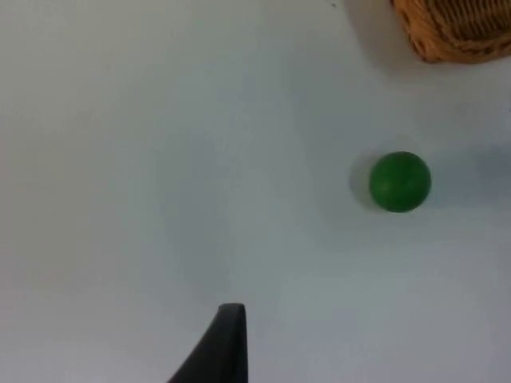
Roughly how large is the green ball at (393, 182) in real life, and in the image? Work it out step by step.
Real size ≈ 4.3 cm
Edge pixels: (369, 182), (431, 182)
Size in pixels = 431 - 369 = 62 px
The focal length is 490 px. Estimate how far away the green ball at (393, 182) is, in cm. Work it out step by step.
Distance from the camera = focal length × real size / size in pixels = 490 × 4.3 / 62 = 34.0 cm
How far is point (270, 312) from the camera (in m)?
0.351
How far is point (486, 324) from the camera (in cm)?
36.5
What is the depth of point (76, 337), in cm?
33.4
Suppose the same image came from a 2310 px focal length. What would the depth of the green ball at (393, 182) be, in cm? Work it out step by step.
Distance from the camera = focal length × real size / size in pixels = 2310 × 4.3 / 62 = 160.2 cm
